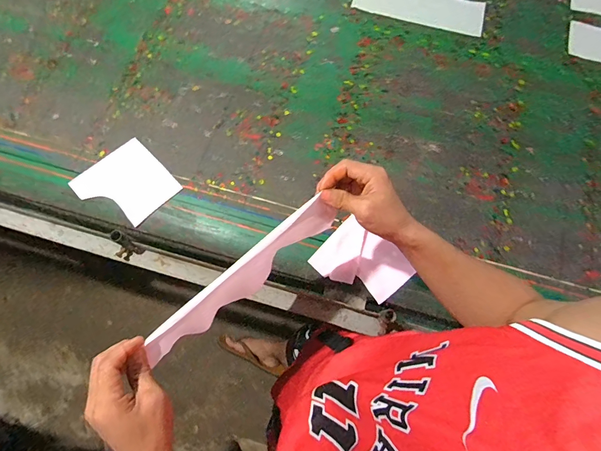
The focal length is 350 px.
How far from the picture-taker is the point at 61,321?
58.14 inches

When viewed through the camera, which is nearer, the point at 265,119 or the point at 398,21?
the point at 265,119

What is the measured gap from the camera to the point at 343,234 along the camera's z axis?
0.632 meters

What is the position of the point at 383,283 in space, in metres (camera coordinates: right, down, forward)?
(0.147, 0.103, 0.616)

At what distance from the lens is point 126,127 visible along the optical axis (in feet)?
2.337

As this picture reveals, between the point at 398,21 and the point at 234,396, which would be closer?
the point at 398,21

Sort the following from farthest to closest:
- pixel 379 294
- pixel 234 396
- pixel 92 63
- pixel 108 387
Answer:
pixel 234 396 > pixel 92 63 > pixel 379 294 > pixel 108 387

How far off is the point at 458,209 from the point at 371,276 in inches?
8.67

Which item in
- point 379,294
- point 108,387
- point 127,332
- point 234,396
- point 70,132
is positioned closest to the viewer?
point 108,387

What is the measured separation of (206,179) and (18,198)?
36.6 centimetres

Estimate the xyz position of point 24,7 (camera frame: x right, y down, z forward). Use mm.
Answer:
(-676, -535, 849)

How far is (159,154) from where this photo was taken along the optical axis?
0.690 metres

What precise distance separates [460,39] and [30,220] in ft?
3.261

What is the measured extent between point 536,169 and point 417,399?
1.927ft

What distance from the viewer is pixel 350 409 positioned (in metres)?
0.399

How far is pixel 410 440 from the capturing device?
29.9 centimetres

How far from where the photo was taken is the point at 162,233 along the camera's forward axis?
0.648 m

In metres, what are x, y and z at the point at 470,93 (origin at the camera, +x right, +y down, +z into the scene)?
(0.366, -0.284, 0.747)

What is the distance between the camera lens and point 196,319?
44.3 centimetres

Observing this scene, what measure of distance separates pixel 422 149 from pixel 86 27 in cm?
82.9

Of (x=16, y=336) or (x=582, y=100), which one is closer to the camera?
(x=582, y=100)

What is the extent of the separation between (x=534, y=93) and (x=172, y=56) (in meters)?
0.802

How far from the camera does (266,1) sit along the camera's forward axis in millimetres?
838
